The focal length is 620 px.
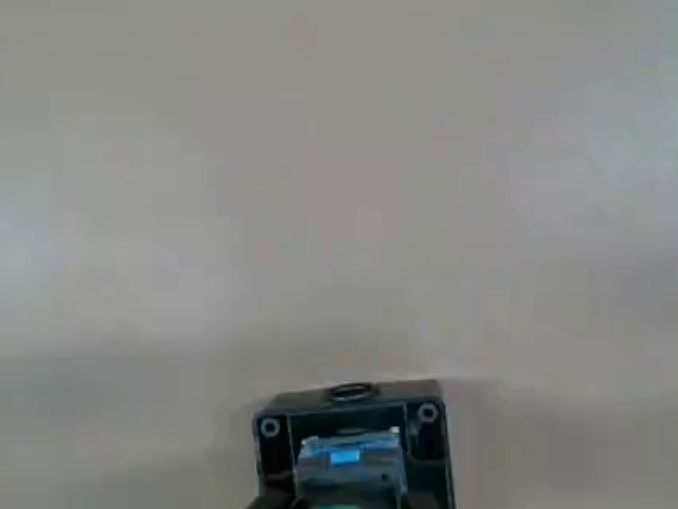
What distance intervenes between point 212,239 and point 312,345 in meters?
0.061

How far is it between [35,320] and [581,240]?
23.0cm

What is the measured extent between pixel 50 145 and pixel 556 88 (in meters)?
0.209

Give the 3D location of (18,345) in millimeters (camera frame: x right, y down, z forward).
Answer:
(-137, 40, 271)

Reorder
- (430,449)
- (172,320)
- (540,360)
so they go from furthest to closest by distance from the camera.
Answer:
(172,320) > (540,360) > (430,449)

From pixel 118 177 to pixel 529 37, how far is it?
17.7cm

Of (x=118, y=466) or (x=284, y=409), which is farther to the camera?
(x=118, y=466)

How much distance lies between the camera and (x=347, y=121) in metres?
0.253

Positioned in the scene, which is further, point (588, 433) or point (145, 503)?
point (145, 503)

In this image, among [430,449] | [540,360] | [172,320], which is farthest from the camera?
[172,320]

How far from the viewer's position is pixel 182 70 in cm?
26.3

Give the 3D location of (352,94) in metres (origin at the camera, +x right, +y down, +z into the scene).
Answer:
(0.006, -0.064, 0.253)

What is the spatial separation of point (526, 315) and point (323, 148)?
0.348ft

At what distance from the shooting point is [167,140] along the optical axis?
26.3cm

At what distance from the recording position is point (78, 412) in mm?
267

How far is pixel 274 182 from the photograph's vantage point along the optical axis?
10.13 inches

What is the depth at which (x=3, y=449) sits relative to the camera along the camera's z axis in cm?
27.1

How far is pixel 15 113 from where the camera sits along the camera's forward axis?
272 mm

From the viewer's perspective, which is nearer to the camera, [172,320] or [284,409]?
[284,409]

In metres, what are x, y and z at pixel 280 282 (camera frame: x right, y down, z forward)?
(-0.024, 0.012, 0.256)

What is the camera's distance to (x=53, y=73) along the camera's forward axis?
0.886ft

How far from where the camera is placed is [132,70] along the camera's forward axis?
0.266 metres

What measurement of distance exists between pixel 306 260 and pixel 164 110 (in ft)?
0.279
